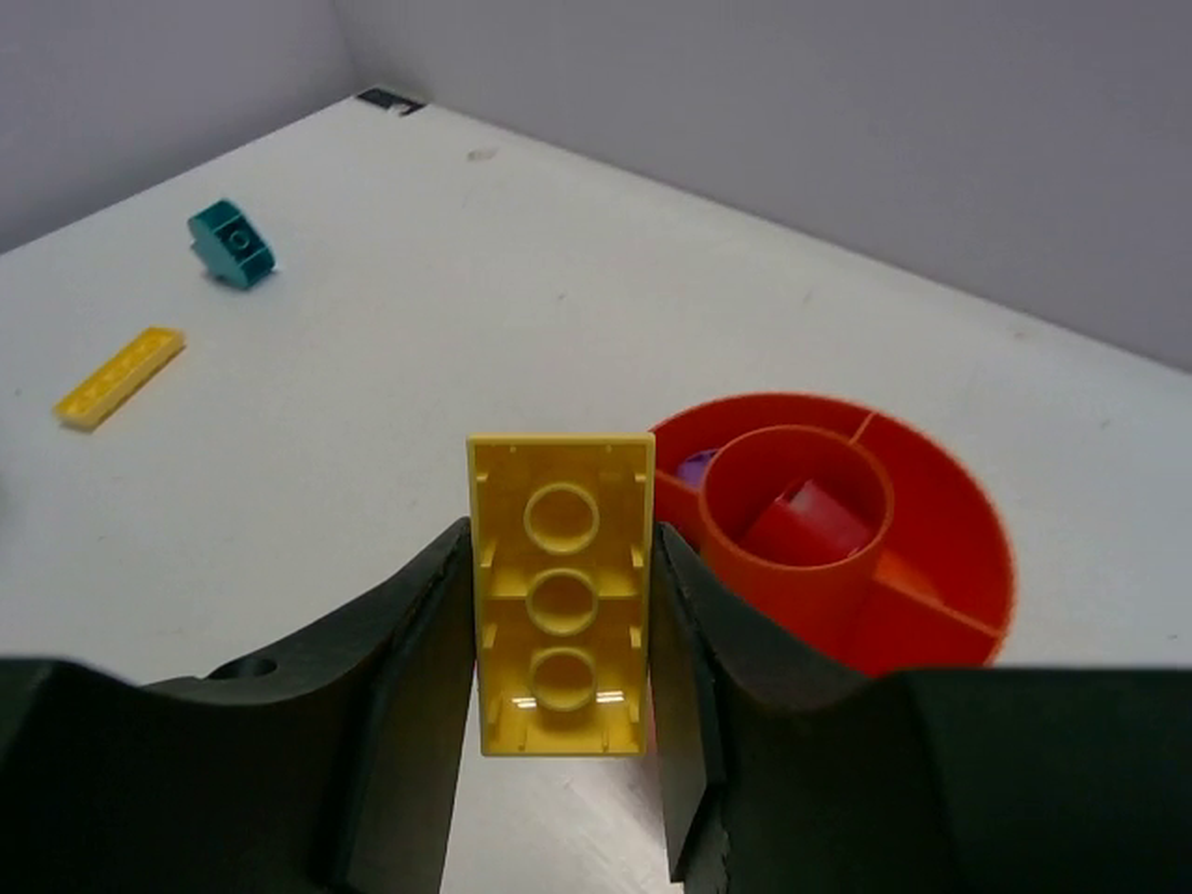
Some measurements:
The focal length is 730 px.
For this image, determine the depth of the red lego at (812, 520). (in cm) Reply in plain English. The red lego at (812, 520) sits 24.5 cm from the camera.
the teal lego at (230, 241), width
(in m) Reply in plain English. Edge to edge, the teal lego at (230, 241) spans 0.051 m.
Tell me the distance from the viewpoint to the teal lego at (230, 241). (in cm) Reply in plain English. In this image, the depth of the teal lego at (230, 241) is roughly 57.2 cm.
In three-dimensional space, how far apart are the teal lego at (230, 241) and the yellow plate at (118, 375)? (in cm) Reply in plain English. The 3D distance between the teal lego at (230, 241) and the yellow plate at (118, 375) comes to 13.6 cm.
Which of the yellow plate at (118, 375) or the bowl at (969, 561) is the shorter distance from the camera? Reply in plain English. In the comparison between the yellow plate at (118, 375) and the bowl at (969, 561), the closer to the camera is the bowl.
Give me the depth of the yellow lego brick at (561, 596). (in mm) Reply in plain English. The camera sees the yellow lego brick at (561, 596) at a depth of 133 mm.
